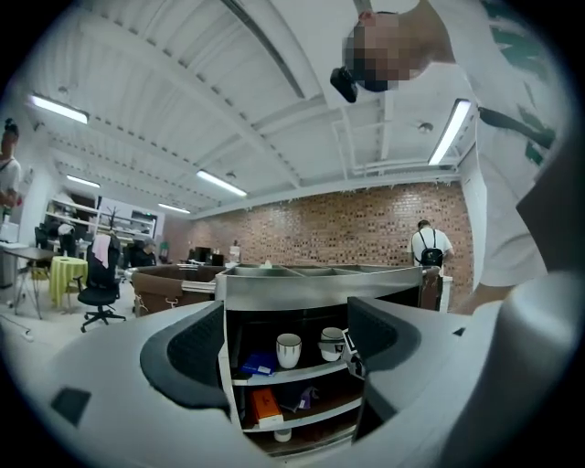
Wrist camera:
Prompt: depth of pixel (233, 254) relative to pixel (208, 273), how much more
Give it in m.
Response: 3.05

Prompt: ok so pixel (204, 243) and pixel (179, 150), which one is further away from the camera in this shot
Response: pixel (204, 243)

Prompt: I'd like the distance from the camera to pixel (251, 175). Give it in m.
Response: 3.01

Prompt: Need the camera-distance difference: pixel (335, 170) minus pixel (395, 255). Give it in m.
Response: 0.66

Prompt: How far would I have to move to get from pixel (395, 255) to pixel (208, 273) in a straight line (m)?
Response: 2.66

Prompt: In the actual world, pixel (251, 175) is how far from pixel (335, 170) (m)?
Response: 1.89

